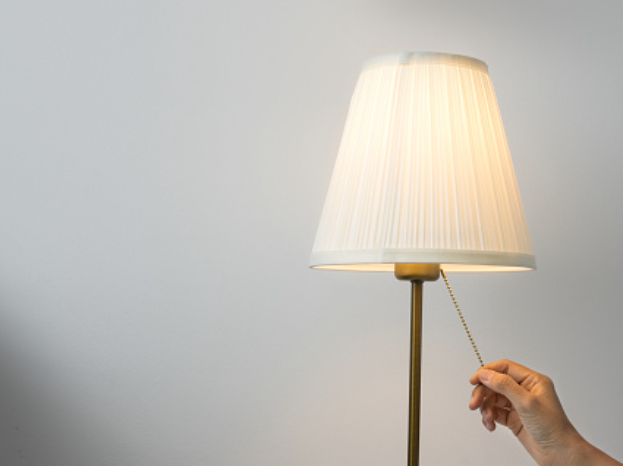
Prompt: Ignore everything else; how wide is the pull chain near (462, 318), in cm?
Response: 0.4cm.

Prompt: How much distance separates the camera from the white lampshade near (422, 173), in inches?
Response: 43.3in.

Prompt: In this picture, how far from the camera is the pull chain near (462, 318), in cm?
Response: 125.9cm.

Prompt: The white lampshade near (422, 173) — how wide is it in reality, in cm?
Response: 19.9cm.

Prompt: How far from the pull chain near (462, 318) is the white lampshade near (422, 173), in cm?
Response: 22.3cm.

